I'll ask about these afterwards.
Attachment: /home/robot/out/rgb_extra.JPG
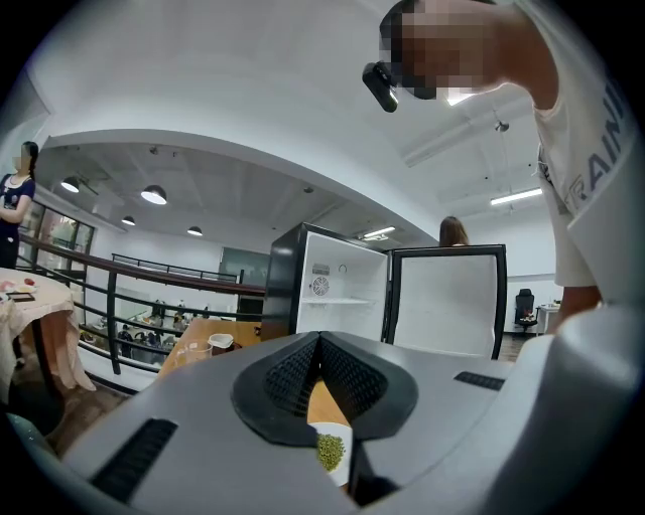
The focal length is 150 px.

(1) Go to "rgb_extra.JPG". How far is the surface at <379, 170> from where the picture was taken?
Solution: That's 200.5 centimetres.
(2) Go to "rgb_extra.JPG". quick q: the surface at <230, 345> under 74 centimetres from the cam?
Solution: Yep
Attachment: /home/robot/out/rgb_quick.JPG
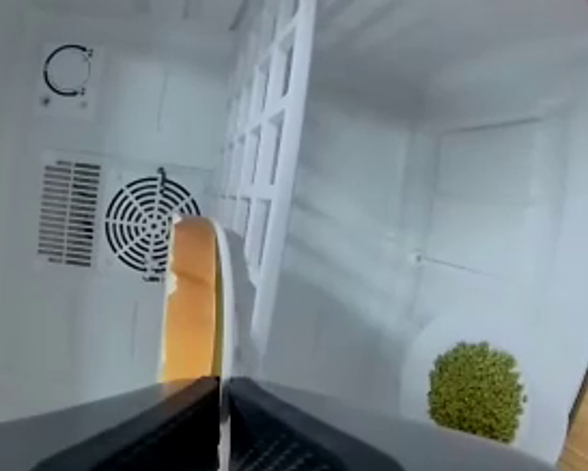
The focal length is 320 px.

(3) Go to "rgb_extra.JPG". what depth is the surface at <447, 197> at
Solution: I'd say 294.7 centimetres.
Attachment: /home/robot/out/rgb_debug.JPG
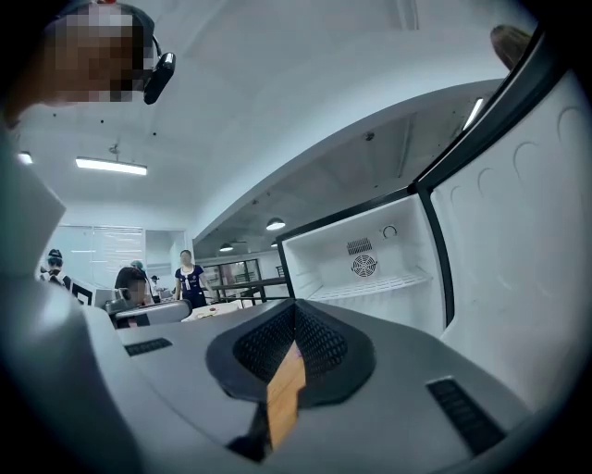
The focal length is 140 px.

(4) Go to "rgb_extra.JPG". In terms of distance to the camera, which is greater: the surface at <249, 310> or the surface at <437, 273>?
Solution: It would be the surface at <249, 310>.
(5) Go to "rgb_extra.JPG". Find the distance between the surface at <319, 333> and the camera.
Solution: It's roughly 10.2 centimetres from the lens.
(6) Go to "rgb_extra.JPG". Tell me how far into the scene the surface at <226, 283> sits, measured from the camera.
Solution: Around 98.8 centimetres.
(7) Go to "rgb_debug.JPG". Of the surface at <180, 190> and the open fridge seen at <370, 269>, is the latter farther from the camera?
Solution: Nope
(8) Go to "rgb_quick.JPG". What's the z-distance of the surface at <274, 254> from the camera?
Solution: 12.7 centimetres or so.
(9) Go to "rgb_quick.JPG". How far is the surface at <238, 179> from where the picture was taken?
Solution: It's 17.7 centimetres away.
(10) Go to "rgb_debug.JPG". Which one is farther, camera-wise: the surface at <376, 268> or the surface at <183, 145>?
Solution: It would be the surface at <183, 145>.
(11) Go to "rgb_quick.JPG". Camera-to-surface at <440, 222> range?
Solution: Roughly 30.5 centimetres from the viewpoint.
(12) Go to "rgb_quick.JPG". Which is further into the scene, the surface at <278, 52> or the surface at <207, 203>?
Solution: I think the surface at <207, 203>.
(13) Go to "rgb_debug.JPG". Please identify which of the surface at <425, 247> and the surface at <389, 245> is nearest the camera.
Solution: It looks like the surface at <425, 247> is nearer.
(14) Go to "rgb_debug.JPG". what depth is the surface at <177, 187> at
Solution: Maybe 259.4 centimetres.
